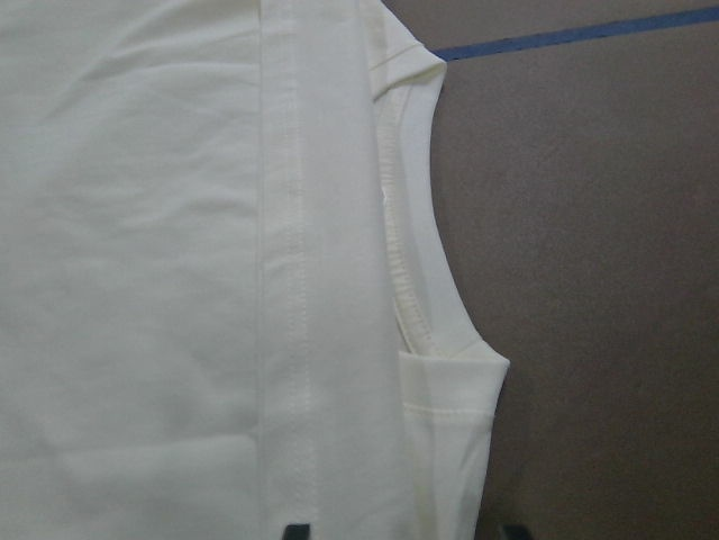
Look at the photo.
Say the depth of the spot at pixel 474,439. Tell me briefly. Estimated at 19.1 cm.
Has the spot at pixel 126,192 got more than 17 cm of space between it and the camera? yes
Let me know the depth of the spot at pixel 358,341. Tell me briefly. Around 21.5 cm.
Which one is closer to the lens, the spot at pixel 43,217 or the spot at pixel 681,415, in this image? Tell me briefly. The spot at pixel 681,415, I think.
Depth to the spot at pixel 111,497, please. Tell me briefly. It's 19.9 cm away.
